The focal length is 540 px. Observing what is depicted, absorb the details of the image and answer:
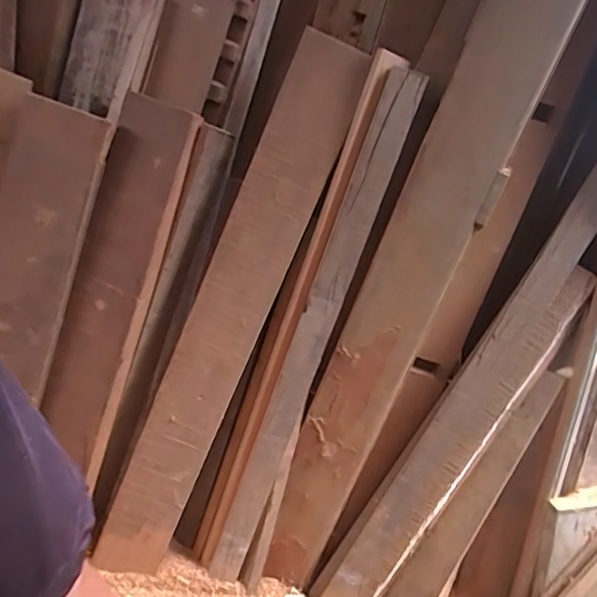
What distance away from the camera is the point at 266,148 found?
77.6cm

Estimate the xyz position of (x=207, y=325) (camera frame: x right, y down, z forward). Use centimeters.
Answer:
(-14.0, 4.2, 83.4)

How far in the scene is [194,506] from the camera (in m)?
0.96

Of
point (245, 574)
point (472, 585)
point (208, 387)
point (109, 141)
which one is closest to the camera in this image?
point (109, 141)

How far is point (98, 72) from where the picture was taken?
34.16 inches

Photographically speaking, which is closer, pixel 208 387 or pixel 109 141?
pixel 109 141

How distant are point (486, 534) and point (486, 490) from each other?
166 mm

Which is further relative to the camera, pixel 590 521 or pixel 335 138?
pixel 590 521

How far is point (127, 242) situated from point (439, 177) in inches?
17.80

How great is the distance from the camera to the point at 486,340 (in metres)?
0.87

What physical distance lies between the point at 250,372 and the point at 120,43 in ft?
1.83

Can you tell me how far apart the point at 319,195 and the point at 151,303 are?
302 millimetres

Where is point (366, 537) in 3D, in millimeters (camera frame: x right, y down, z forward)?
(118, 417, 948)

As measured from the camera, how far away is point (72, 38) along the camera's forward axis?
2.820 ft

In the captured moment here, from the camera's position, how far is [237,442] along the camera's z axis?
928mm

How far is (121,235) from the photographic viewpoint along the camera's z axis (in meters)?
0.77

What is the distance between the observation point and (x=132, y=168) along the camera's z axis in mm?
760

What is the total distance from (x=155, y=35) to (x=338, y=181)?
0.34 meters

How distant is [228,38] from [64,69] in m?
0.29

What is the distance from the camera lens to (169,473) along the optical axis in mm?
878

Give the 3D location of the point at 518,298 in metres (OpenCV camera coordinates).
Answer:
(0.343, -0.001, 0.848)

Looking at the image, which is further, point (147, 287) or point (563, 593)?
point (563, 593)

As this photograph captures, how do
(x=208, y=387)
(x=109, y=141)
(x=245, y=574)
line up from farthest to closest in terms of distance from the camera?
(x=245, y=574), (x=208, y=387), (x=109, y=141)
